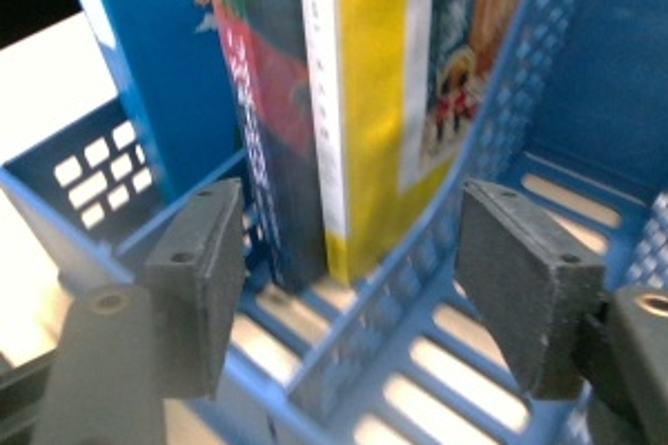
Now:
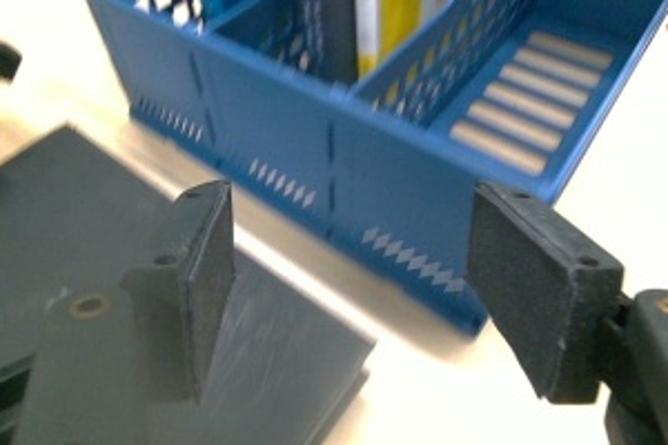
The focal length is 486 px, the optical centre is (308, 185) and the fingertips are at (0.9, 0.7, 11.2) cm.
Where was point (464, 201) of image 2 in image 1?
out of view
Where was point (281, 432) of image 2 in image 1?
out of view
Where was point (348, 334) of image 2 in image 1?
out of view
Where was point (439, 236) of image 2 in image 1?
out of view
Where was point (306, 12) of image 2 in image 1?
[259, 200]
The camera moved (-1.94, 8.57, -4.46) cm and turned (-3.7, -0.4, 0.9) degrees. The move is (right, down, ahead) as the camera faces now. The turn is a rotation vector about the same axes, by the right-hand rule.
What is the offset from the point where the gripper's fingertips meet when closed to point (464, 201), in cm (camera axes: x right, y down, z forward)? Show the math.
Match in image 1: out of view, so can't triangulate
Depth ≈ 17.5 cm
Right of the camera = (x − centre x) × depth / focal length = (464 − 308) × 17.5 / 486 = 5.6 cm
Down from the camera = (y − centre y) × depth / focal length = (201 − 185) × 17.5 / 486 = 0.6 cm
Offset = (right, down, depth) − fingertips = (5.6, 0.6, 17.5) − (0.9, 0.7, 11.2) = (4.7, -0.1, 6.3) cm
Between the fingers? no
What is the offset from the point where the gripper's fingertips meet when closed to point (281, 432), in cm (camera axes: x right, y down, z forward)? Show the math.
Match in image 1: out of view, so can't triangulate
Depth ≈ 16.4 cm
Right of the camera = (x − centre x) × depth / focal length = (281 − 308) × 16.4 / 486 = -0.9 cm
Down from the camera = (y − centre y) × depth / focal length = (432 − 185) × 16.4 / 486 = 8.3 cm
Offset = (right, down, depth) − fingertips = (-0.9, 8.3, 16.4) − (0.9, 0.7, 11.2) = (-1.8, 7.6, 5.2) cm
Between the fingers? no
